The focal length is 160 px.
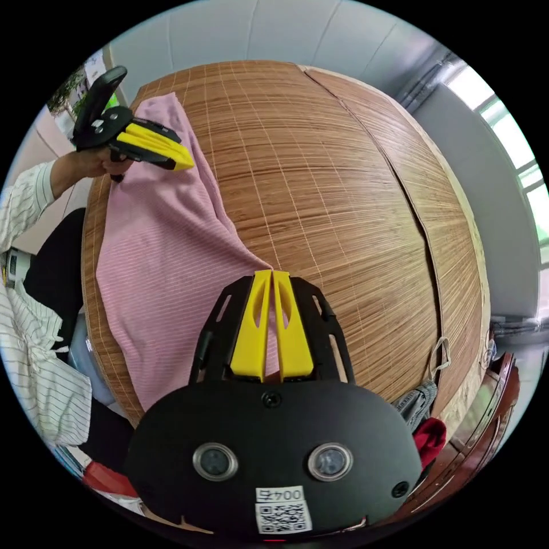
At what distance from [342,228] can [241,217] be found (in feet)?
0.723

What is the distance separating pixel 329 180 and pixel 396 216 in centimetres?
23.0

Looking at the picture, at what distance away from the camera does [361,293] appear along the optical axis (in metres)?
0.329

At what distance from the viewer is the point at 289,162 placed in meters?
0.322

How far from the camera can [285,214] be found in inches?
12.20

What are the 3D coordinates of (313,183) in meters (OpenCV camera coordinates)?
(0.087, -0.223, 0.328)

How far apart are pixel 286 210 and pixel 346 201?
6.24 inches

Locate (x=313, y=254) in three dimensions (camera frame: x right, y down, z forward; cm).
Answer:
(7.6, -4.9, 31.4)

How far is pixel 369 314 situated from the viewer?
1.080 ft

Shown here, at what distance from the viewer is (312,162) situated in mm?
333

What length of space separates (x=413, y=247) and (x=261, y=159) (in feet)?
1.605

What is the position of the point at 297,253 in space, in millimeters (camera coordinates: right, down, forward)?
(42, -50, 309)

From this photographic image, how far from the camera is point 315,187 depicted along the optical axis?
32.8cm

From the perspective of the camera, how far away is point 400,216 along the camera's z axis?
0.369 meters

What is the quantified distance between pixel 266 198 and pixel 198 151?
0.195 m

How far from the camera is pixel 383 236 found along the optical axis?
1.151 feet

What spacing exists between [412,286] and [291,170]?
44.9 cm

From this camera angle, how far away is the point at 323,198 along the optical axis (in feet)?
1.079
